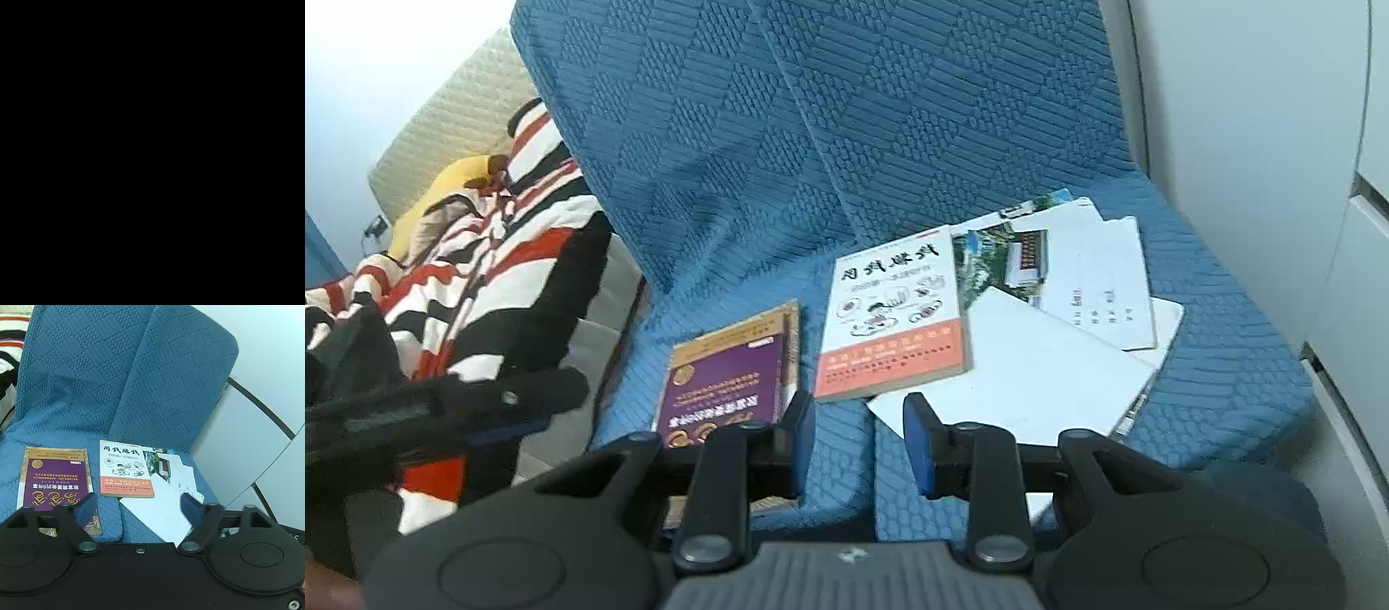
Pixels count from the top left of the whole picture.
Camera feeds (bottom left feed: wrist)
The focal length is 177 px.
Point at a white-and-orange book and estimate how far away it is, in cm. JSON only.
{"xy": [125, 469], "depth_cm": 53.4}
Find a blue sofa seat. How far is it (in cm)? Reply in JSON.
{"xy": [107, 515], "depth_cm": 41.4}
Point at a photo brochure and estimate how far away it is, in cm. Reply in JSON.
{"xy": [158, 462], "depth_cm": 63.4}
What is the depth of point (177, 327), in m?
0.421
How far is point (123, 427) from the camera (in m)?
0.589
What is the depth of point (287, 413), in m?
0.440
